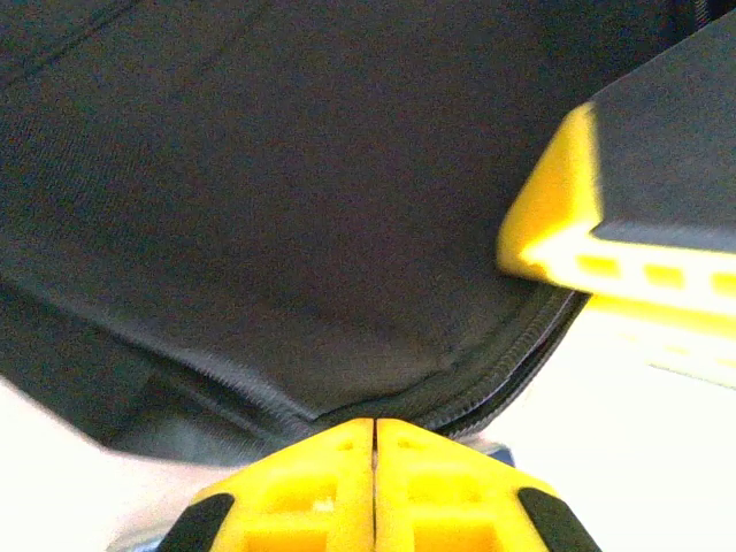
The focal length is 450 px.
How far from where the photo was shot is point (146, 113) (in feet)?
0.474

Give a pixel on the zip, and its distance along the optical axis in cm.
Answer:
(506, 368), 12.8 cm

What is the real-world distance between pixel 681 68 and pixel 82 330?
0.532 feet

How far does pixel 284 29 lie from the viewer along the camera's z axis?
0.161 metres

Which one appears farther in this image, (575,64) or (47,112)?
(575,64)

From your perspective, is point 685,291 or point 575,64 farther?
point 575,64

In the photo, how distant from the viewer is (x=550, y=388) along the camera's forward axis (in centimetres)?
20.8

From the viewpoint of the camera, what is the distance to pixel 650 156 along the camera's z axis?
84mm

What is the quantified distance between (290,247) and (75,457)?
0.099m

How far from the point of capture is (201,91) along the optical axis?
0.496 feet

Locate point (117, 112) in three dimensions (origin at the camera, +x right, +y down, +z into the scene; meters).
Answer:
(-0.079, -0.052, 0.142)

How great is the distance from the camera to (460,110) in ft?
0.571

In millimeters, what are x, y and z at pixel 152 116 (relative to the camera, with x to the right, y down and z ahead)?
(-70, -51, 145)

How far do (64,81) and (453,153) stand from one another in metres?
0.131

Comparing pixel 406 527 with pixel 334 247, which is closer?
pixel 406 527

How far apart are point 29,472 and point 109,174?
98mm

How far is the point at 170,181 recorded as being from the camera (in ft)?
0.466

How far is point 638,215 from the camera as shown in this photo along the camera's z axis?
0.263ft
